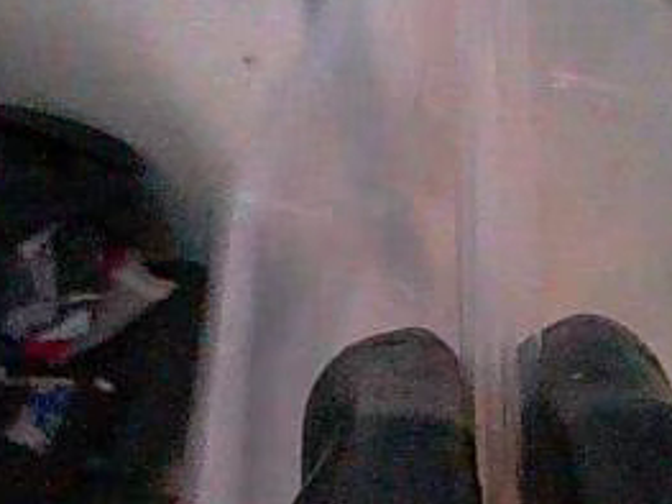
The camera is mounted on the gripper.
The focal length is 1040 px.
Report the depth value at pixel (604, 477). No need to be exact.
About 7 centimetres
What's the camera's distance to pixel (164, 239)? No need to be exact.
About 102 centimetres
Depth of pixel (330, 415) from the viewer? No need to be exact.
About 8 centimetres
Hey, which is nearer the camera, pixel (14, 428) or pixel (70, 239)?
Pixel (14, 428)
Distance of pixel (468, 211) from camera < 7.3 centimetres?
No
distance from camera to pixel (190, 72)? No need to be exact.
About 90 centimetres
